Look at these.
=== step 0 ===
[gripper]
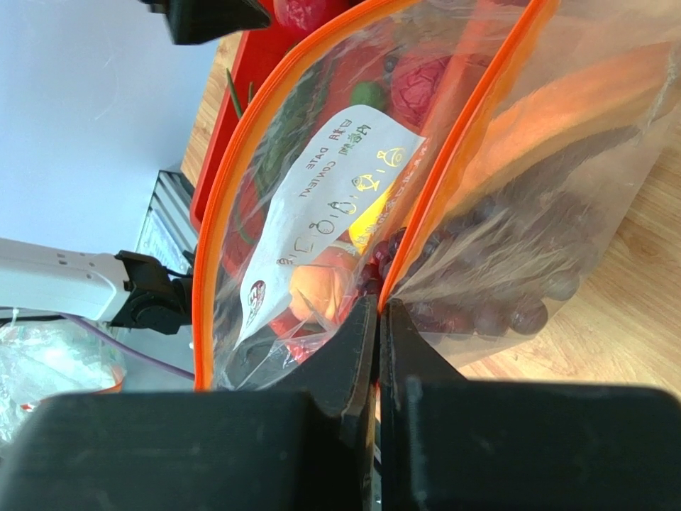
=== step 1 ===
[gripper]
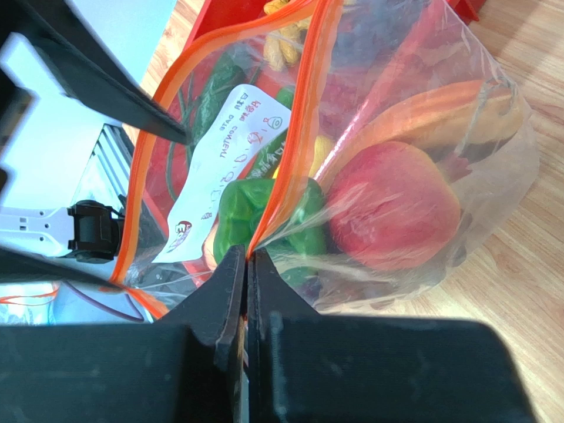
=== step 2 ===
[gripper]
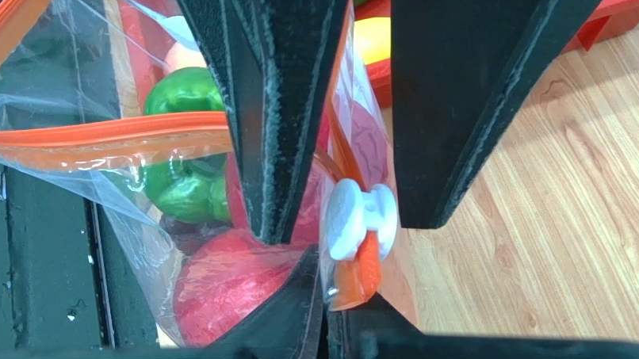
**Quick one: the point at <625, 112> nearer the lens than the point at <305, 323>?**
No

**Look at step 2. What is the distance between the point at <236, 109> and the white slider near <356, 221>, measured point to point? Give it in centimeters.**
3.0 cm

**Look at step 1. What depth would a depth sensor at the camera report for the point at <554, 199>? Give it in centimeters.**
29.9 cm

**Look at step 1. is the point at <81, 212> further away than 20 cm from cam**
Yes

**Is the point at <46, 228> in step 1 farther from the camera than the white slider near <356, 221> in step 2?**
Yes

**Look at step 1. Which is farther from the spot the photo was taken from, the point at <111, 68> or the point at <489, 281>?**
The point at <489, 281>

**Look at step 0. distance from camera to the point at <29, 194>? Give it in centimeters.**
74.1 cm

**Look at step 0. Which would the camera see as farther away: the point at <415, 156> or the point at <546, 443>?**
The point at <415, 156>

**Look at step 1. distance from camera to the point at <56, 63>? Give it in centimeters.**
16.3 cm

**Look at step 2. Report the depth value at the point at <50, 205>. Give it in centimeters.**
41.3 cm

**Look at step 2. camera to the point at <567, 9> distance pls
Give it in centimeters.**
7.7 cm

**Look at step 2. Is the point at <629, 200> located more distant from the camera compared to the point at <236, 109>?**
Yes

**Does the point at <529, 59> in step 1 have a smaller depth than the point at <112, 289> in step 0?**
Yes

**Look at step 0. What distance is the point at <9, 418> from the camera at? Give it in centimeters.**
80.6 cm

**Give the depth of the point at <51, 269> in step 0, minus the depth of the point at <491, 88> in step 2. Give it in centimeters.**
37.9 cm

